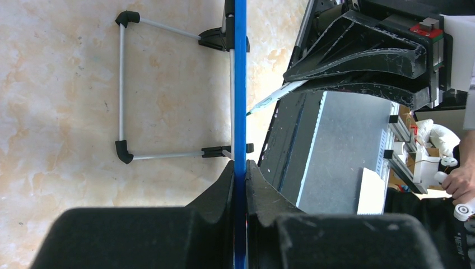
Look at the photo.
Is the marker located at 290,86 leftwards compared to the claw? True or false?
false
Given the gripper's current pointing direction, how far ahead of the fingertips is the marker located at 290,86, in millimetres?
~116 millimetres
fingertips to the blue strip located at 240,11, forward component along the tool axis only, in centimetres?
~3.6 centimetres
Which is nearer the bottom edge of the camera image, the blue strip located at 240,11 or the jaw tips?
the jaw tips
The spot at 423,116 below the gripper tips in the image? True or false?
false
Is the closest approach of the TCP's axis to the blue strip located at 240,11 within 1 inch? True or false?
false
